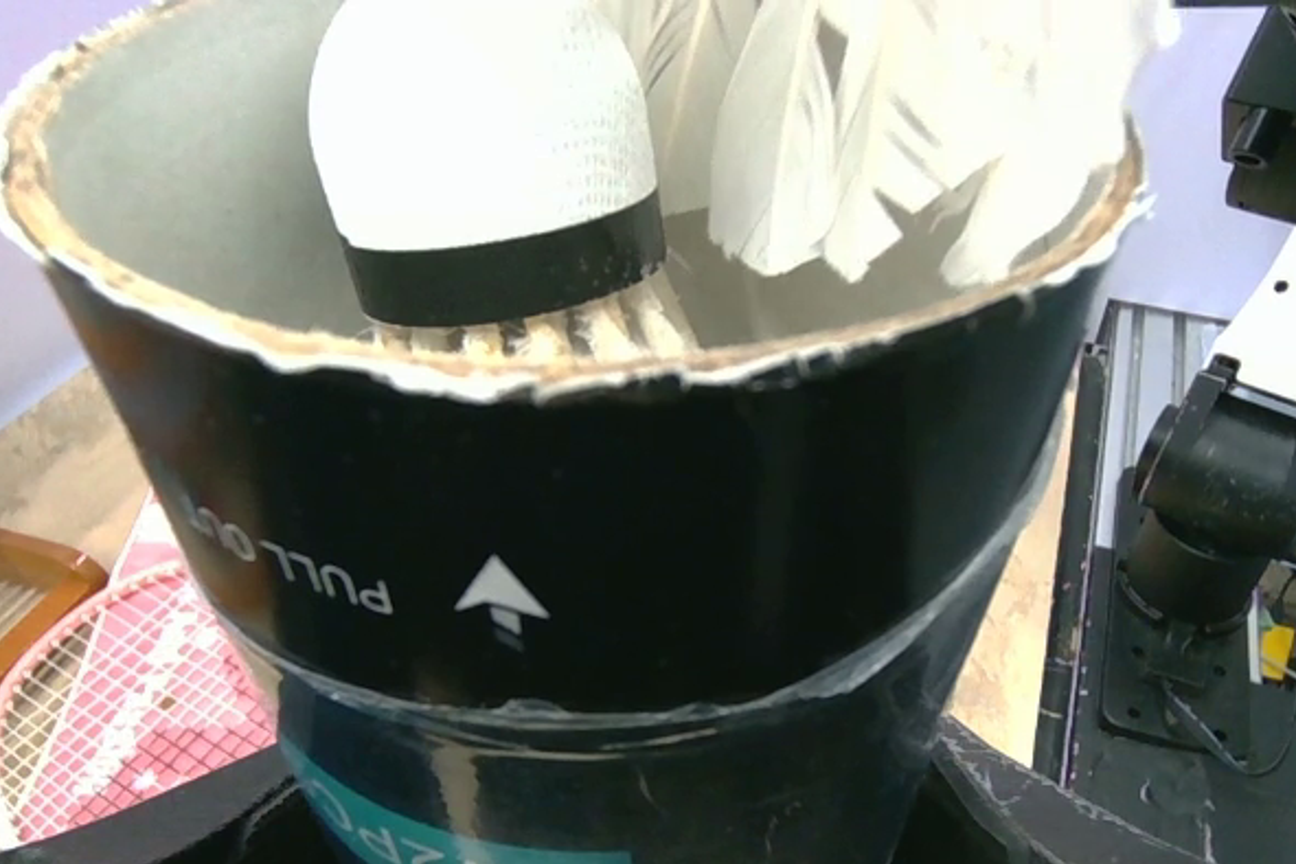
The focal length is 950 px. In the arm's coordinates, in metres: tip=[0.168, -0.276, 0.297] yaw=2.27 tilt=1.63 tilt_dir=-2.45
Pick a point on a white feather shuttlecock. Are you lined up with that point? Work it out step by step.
White feather shuttlecock: at (483, 141)
Spot straight below the gripper: (657, 694)
Gap right in the picture ≈ -0.007 m
Gap up in the picture ≈ -0.013 m (measured in the arm's xy plane; from this camera angle, the point appears above the landing spot)
Picture right, in the arm's axes = (cos(yaw), sin(yaw)) = (cos(2.27), sin(2.27)) = (-0.644, 0.765)
Picture up, in the arm's axes = (-sin(yaw), cos(yaw)) = (-0.765, -0.644)
Move = gap right · picture right + gap up · picture up = -0.007 · (-0.644, 0.765) + (-0.013) · (-0.765, -0.644) = (0.014, 0.003) m
Goal = tip + move = (0.168, -0.276) + (0.014, 0.003) = (0.182, -0.273) m
Length of the move = √(0.014² + 0.003²) = 0.014 m
Lined up (within 0.02 m)? 0.014 < 0.02, so yes
